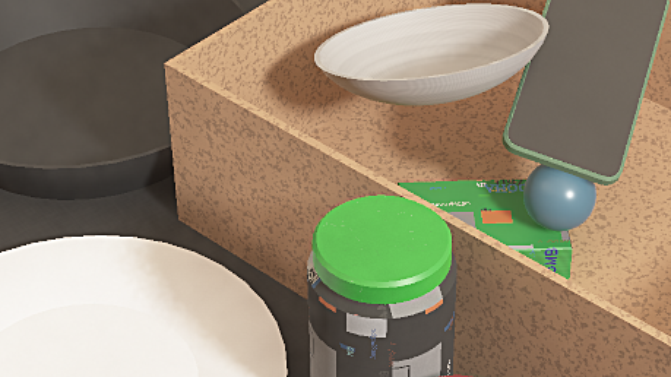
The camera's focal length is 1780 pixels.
Find which of the phone located at <588, 73> and the jar located at <376, 319> lies farther from the camera. Reply in plain English.
I think the phone.
Find which of the pan located at <67, 60> and the surface at <341, 70> lies farther from the camera. Reply in plain English.
I think the pan located at <67, 60>.
From where this photo was taken, how far away is the surface at <316, 6>? Reply in plain English.
Close to 112.0 cm.
Under 240 cm from the camera, the bowl located at <433, 53>?
yep
what is distance of the surface at <589, 173> to the camera
Reply in plain English.
The surface at <589, 173> sits about 102.7 cm away.
